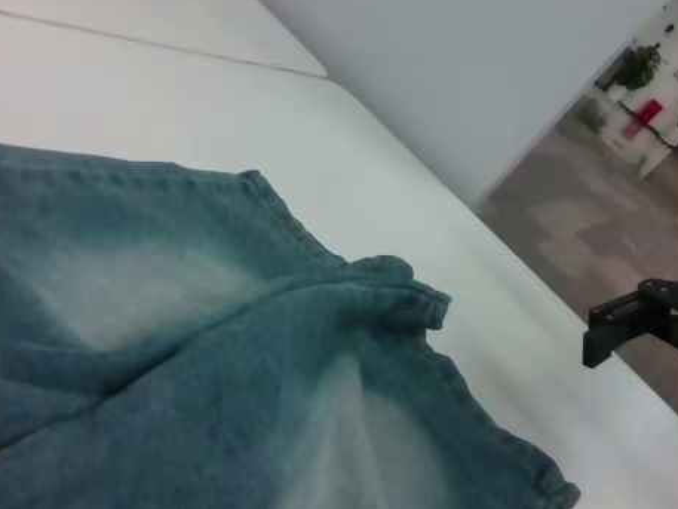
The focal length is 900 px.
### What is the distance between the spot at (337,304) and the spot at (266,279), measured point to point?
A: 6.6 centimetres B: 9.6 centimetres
A

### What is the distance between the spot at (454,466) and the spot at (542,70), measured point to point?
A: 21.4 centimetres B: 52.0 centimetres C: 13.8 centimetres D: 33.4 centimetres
B

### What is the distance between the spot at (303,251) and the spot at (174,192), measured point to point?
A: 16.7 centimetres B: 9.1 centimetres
B

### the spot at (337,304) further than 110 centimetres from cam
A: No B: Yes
A

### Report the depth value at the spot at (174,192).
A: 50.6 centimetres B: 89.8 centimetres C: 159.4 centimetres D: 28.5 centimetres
A

